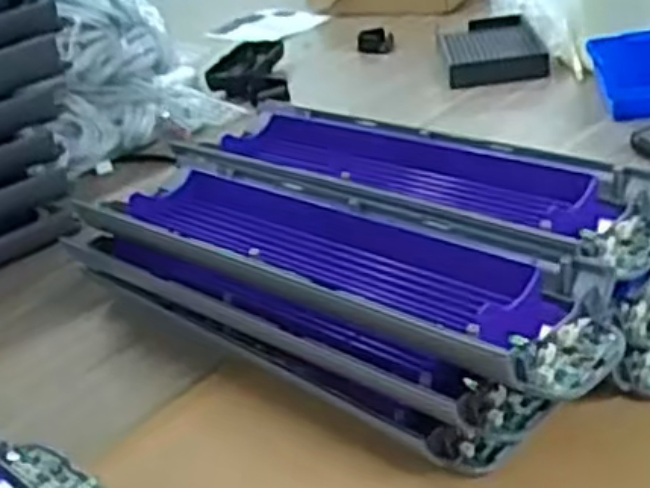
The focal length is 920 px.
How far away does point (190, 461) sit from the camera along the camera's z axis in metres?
0.40

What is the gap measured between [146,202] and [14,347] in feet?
0.45

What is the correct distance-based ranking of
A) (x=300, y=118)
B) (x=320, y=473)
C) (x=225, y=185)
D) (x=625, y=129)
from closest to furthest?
1. (x=320, y=473)
2. (x=225, y=185)
3. (x=300, y=118)
4. (x=625, y=129)

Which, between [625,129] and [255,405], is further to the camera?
[625,129]

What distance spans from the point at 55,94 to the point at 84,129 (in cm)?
3.7

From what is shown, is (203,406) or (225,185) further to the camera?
(225,185)

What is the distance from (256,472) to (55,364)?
0.19 meters

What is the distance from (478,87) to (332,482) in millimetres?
562

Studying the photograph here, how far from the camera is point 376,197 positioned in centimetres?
46.4

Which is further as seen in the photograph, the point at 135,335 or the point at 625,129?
the point at 625,129

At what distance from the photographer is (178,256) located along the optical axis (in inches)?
18.00

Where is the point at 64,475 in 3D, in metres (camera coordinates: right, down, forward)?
(-0.107, 0.095, 0.376)

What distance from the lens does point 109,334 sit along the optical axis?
55.0 cm

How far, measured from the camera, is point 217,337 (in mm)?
469

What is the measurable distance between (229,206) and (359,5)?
678mm

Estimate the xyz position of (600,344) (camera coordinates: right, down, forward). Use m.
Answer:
(0.110, 0.040, 0.368)

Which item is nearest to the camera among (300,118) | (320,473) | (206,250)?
(320,473)

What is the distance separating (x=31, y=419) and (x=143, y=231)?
0.11 m

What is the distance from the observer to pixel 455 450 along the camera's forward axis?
1.282 feet

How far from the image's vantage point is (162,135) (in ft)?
2.65

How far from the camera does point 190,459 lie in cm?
40.0

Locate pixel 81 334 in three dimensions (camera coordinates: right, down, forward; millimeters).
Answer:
(-150, 56, 563)

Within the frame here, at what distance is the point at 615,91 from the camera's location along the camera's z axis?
726 mm
